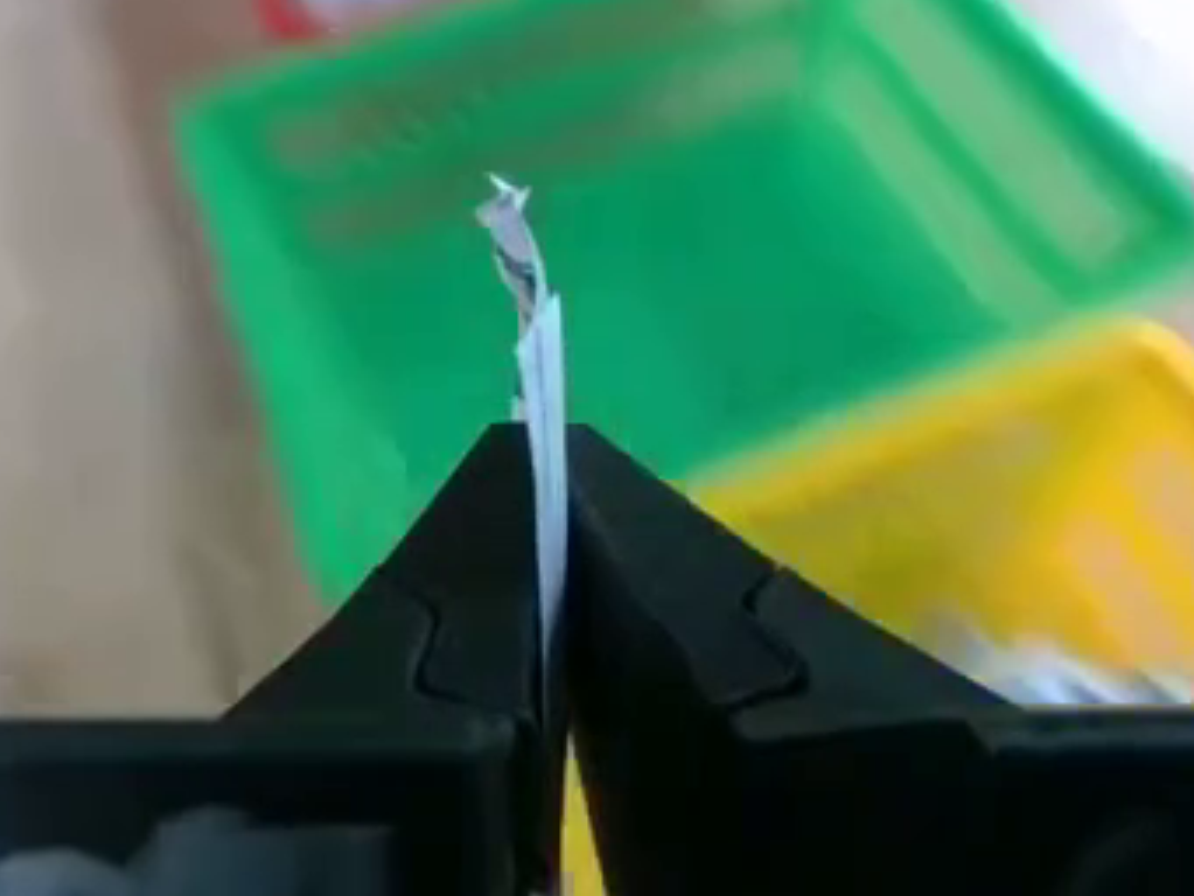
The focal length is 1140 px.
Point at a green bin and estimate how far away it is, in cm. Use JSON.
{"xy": [849, 194], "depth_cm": 25.5}
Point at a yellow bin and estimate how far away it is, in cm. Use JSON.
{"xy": [1066, 505], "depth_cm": 19.2}
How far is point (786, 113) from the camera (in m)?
0.268
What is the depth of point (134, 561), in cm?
23.4
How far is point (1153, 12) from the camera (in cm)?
27.8
